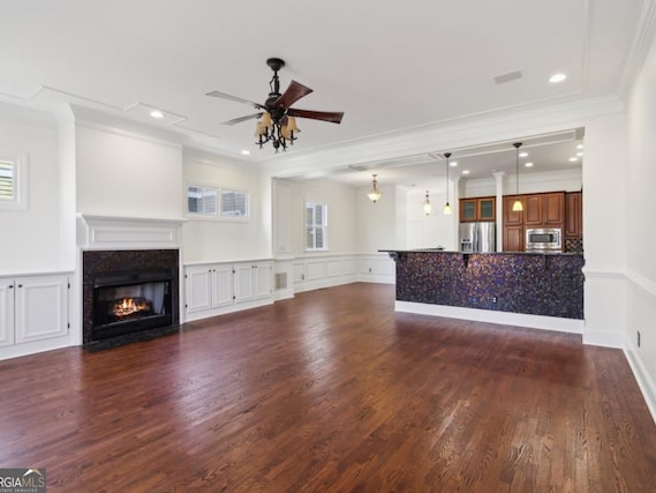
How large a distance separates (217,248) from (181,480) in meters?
5.29

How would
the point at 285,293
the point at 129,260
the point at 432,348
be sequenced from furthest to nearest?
the point at 285,293, the point at 129,260, the point at 432,348

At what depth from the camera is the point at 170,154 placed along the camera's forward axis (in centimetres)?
574

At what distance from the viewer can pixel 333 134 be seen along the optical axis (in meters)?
5.64

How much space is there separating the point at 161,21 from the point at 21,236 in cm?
356

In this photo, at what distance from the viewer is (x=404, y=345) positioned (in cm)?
436

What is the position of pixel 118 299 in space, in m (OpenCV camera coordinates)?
(-2.95, 0.75, 5.19)

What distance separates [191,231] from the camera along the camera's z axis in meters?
6.54

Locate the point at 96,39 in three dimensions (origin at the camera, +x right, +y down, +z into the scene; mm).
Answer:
(-1922, -1716, 3072)

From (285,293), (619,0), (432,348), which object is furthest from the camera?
(285,293)

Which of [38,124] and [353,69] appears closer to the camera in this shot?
[353,69]

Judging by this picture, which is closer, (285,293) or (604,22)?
(604,22)

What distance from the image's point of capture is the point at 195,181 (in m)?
6.59

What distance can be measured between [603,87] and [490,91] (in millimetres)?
1204

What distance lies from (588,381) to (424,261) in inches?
127

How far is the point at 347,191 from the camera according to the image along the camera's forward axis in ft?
35.1

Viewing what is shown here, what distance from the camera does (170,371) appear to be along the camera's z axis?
369 cm

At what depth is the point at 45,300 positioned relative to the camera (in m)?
4.46

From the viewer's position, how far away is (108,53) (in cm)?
330

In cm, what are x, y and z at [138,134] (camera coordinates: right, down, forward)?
(-272, -161, 530)

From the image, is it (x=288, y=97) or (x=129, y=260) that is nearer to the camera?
(x=288, y=97)

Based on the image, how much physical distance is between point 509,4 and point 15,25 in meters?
3.74

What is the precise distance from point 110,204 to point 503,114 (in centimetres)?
544
